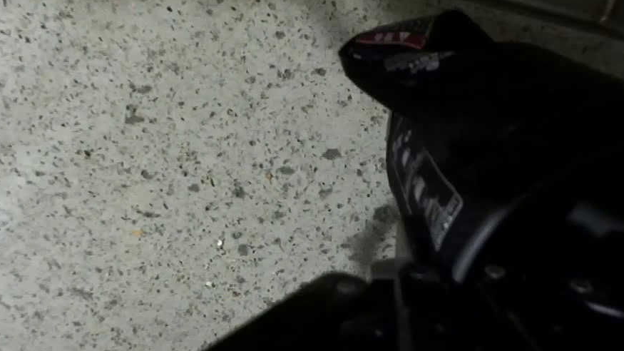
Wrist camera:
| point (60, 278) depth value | 388 millimetres. |
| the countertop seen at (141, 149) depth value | 346 millimetres. |
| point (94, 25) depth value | 314 millimetres. |
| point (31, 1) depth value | 309 millimetres. |
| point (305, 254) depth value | 378 millimetres. |
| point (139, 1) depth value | 309 millimetres. |
